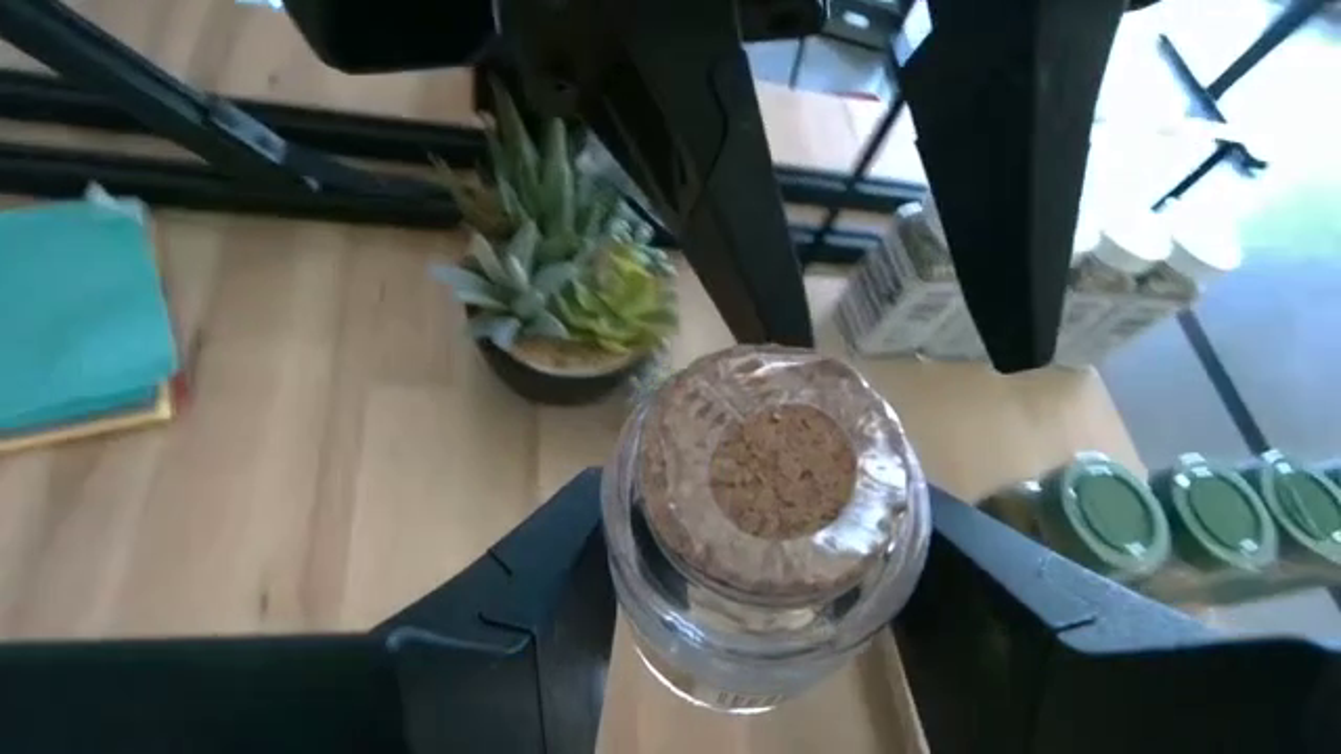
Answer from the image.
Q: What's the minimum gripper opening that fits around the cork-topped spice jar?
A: It's about 1.4 inches across.
